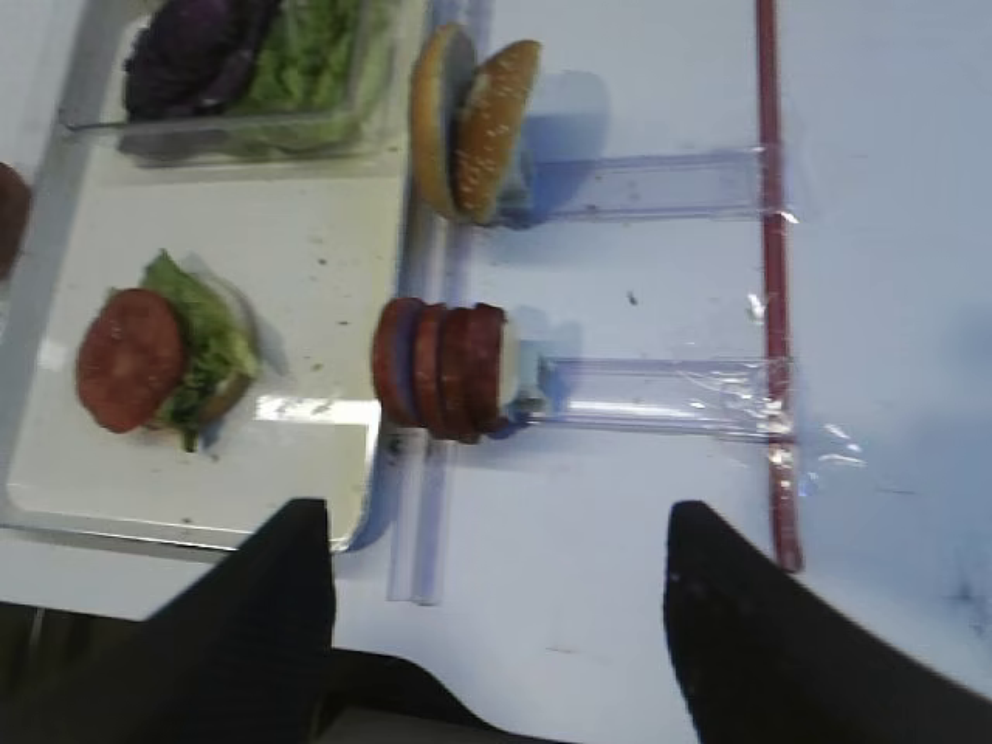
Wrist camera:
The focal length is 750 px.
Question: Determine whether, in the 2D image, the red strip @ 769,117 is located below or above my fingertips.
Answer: Above.

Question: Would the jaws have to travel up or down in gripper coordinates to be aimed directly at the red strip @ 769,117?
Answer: Up.

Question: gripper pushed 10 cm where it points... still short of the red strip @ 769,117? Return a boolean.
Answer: True

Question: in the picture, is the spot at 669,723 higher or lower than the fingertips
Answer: Lower.

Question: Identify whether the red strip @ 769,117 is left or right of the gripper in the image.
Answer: Right.

